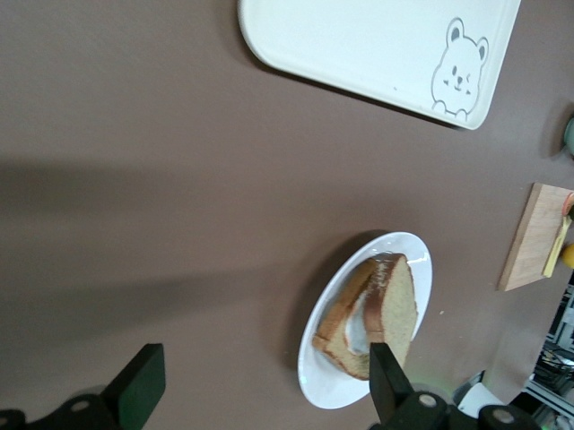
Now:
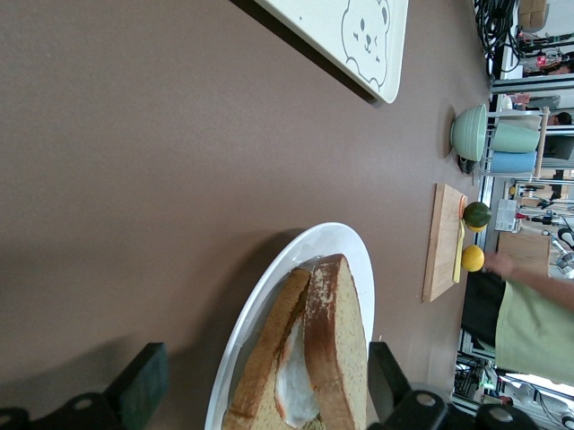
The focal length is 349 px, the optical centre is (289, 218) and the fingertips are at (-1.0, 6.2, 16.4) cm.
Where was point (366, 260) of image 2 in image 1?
[426, 257]
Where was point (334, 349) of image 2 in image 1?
[380, 314]
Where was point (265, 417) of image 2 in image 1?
[335, 343]
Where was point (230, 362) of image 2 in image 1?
[321, 308]
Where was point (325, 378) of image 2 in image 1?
[372, 329]
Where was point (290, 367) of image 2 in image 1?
[355, 318]
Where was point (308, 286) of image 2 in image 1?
[373, 272]
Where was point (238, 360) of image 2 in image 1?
[325, 308]
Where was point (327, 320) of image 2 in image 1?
[379, 296]
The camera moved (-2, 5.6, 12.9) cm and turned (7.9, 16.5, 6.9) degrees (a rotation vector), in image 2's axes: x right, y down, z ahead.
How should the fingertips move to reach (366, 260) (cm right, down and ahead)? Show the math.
Same point in image 1: (426, 257)
Lens distortion: small
Without the rotation = (426, 257) rotated by (-7.9, -16.5, -6.9) degrees = (327, 292)
Shift in x = 327 − 366 = -39 px
Pixels from centre = 327 − 289 = 38 px
Depth = (focal length × move right − pixels from centre × move ahead) ÷ shift = (349 × (-2) − 38 × 12.9) ÷ (-39) = (-698 − 490.2) ÷ (-39) = -1188.2 ÷ (-39) = 30.5 cm
Right of the camera = (x − centre x) × depth ÷ focal length = (366 − 289) × 30.5 ÷ 349 = 6.7 cm
Down from the camera = (y − centre y) × depth ÷ focal length = (260 − 218) × 30.5 ÷ 349 = 3.7 cm
Offset = (right, down, depth) − fingertips = (6.7, 3.7, 30.5) − (-1.0, 6.2, 16.4) = (7.7, -2.5, 14.1) cm
Would closing now pinch that exact spot? no
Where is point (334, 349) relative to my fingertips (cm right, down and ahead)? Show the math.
Same point in image 1: (380, 314)
Lens distortion: small
Without the rotation = (380, 314) rotated by (-7.9, -16.5, -6.9) degrees = (293, 358)
Shift in x = 293 − 334 = -41 px
Pixels from centre = 293 − 289 = 4 px
Depth = (focal length × move right − pixels from centre × move ahead) ÷ shift = (349 × (-2) − 4 × 12.9) ÷ (-41) = (-698 − 51.6) ÷ (-41) = -749.6 ÷ (-41) = 18.3 cm
Right of the camera = (x − centre x) × depth ÷ focal length = (334 − 289) × 18.3 ÷ 349 = 2.4 cm
Down from the camera = (y − centre y) × depth ÷ focal length = (349 − 218) × 18.3 ÷ 349 = 6.9 cm
Offset = (right, down, depth) − fingertips = (2.4, 6.9, 18.3) − (-1.0, 6.2, 16.4) = (3.4, 0.7, 1.9) cm
Would closing now pinch that exact spot? no
